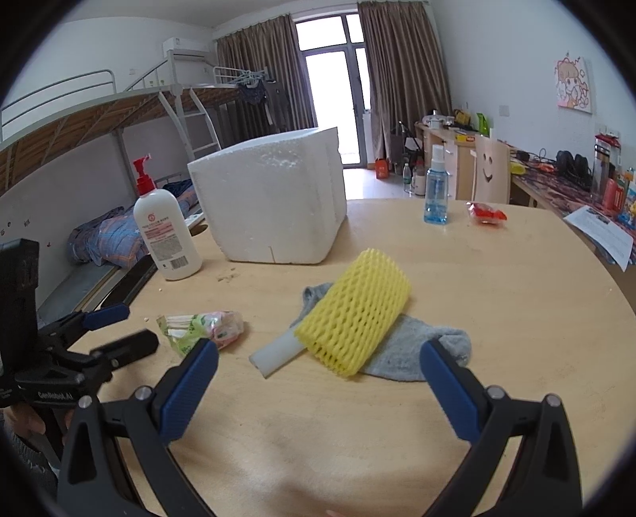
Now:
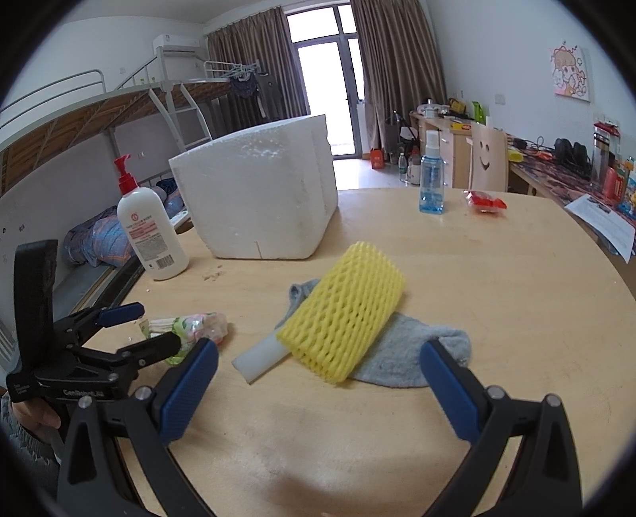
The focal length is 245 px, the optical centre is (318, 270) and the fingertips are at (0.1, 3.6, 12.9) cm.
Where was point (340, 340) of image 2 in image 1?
[353, 336]
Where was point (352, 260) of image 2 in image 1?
[364, 265]
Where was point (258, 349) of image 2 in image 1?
[274, 346]
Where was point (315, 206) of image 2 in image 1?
[327, 214]
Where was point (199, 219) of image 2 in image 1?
[215, 223]
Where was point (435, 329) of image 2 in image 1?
[438, 329]
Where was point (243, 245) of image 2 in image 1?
[256, 249]
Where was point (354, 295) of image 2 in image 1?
[366, 296]
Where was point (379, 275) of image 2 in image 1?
[388, 279]
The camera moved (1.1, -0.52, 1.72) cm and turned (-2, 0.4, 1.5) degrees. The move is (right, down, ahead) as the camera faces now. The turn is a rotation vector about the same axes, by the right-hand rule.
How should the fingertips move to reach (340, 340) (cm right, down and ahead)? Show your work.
Match in image 1: (353, 336)
Lens distortion: small
Without the rotation = (353, 336) rotated by (2, -0.4, -1.5) degrees = (353, 326)
Parallax in y = 326 - 340 = -14 px
Pixels from centre = 326 - 270 = 56 px
Depth = (focal length × move down - pixels from centre × move ahead) / parallax = (245 × (-0.52) - 56 × 1.72) / (-14) = (-127.4 - 96.32) / (-14) = -223.72 / (-14) = 16.0 cm
Right of the camera ≈ 1.4 cm
Down from the camera ≈ 4.7 cm
Offset = (right, down, depth) - fingertips = (1.4, 4.7, 16.0) - (0.1, 3.6, 12.9) = (1.3, 1.1, 3.1) cm
If I closed now, would that point be between the fingertips? no
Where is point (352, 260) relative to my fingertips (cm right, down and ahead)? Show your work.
Match in image 1: (364, 265)
Lens distortion: small
Without the rotation = (364, 265) rotated by (2, -0.4, -1.5) degrees = (362, 255)
Parallax in x = 362 - 352 = 10 px
Pixels from centre = 362 - 318 = 44 px
Depth = (focal length × move right - pixels from centre × move ahead) / parallax = (245 × 1.1 - 44 × 1.72) / 10 = (269.5 - 75.68) / 10 = 193.82 / 10 = 19.4 cm
Right of the camera = (x - centre x) × depth / focal length = (352 - 318) × 19.4 / 245 = 2.7 cm
Down from the camera = (y - centre y) × depth / focal length = (260 - 270) × 19.4 / 245 = -0.8 cm
Offset = (right, down, depth) - fingertips = (2.7, -0.8, 19.4) - (0.1, 3.6, 12.9) = (2.6, -4.4, 6.5) cm
If I closed now, would that point be between the fingertips? no
